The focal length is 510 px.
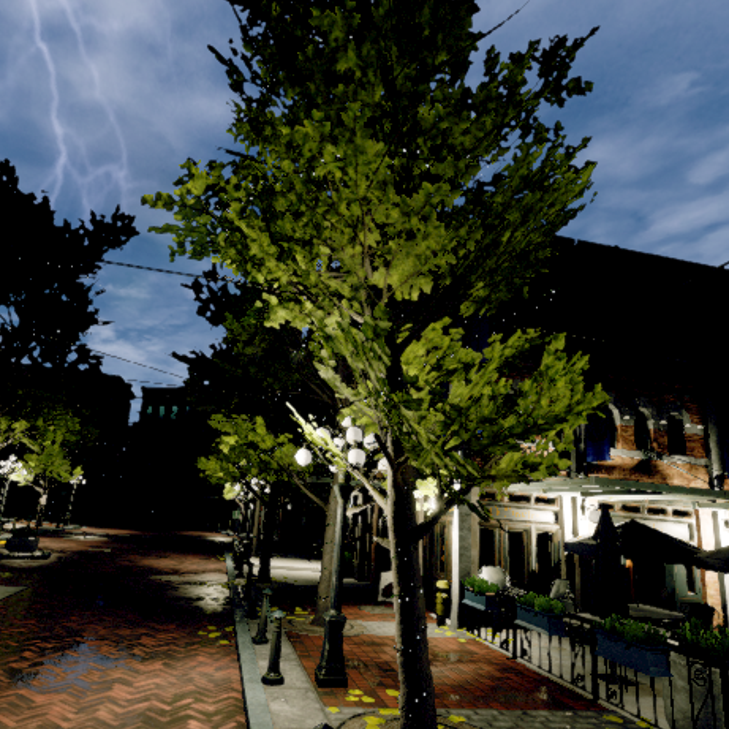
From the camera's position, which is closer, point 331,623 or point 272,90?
point 331,623

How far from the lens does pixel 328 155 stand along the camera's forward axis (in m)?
4.80

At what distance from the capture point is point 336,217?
5067 mm

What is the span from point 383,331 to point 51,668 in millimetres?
6726

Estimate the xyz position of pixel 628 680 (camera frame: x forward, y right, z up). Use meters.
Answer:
(8.01, 4.07, -4.91)

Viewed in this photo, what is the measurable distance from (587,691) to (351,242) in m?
6.96

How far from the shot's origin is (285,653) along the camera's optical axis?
7708 mm

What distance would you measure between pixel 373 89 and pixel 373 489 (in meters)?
4.31

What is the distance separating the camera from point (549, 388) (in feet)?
14.7

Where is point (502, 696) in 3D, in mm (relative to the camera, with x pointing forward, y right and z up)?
(6863, 1850, -4513)

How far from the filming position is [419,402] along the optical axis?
4.13 metres

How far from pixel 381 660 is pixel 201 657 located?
287cm

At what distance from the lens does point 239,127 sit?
574cm

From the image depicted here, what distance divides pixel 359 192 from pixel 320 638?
786 cm

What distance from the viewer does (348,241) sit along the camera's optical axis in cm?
515

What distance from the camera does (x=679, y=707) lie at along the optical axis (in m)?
5.88

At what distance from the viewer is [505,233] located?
214 inches

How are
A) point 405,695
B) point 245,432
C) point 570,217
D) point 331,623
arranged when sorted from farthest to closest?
1. point 245,432
2. point 331,623
3. point 570,217
4. point 405,695

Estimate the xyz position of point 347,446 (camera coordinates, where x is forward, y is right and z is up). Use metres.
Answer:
(7.47, -0.28, -1.21)

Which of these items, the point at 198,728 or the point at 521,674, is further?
the point at 521,674

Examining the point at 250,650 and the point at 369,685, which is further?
the point at 250,650

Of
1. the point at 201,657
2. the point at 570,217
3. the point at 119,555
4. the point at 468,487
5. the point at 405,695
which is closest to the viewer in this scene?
the point at 468,487

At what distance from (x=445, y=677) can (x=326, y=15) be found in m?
8.41
